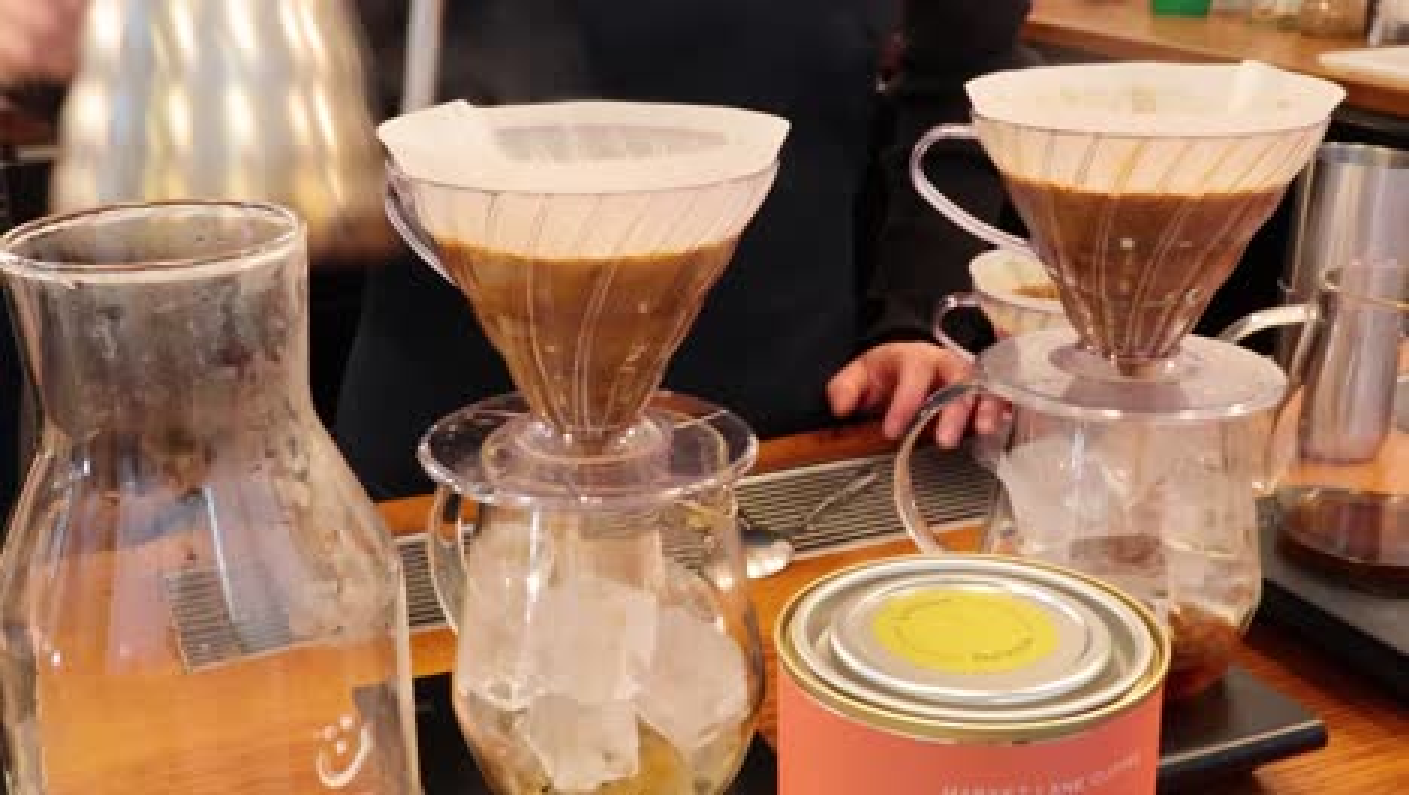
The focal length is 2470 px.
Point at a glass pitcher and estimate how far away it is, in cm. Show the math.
Position in the image: (1130, 483)
Endpoints: (961, 383), (1259, 567)
Apparent span = sqrt((1259 - 961)^2 + (567 - 383)^2) = 350 px
Actual span: about 11.7 cm
Depth = focal length * actual span / apparent span = 2470 * 11.7 / 350 = 82.6 cm
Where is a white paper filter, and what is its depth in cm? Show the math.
Position in the image: (585, 176)
Endpoints: (398, 167), (772, 176)
Apparent span = sqrt((772 - 398)^2 + (176 - 167)^2) = 374 px
Actual span: about 10.9 cm
Depth = focal length * actual span / apparent span = 2470 * 10.9 / 374 = 72.0 cm
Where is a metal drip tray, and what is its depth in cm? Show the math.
Position in the image: (874, 504)
Endpoints: (745, 510), (995, 483)
Apparent span = sqrt((995 - 745)^2 + (510 - 483)^2) = 251 px
Actual span: about 10.7 cm
Depth = focal length * actual span / apparent span = 2470 * 10.7 / 251 = 105.3 cm
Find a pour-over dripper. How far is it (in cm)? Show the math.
Position in the image: (1139, 185)
Endpoints: (946, 215), (1320, 140)
Apparent span = sqrt((1320 - 946)^2 + (215 - 140)^2) = 381 px
Actual span: about 12.2 cm
Depth = focal length * actual span / apparent span = 2470 * 12.2 / 381 = 79.1 cm
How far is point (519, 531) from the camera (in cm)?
75.2
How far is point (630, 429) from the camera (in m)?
0.76
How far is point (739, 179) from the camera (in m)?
0.72
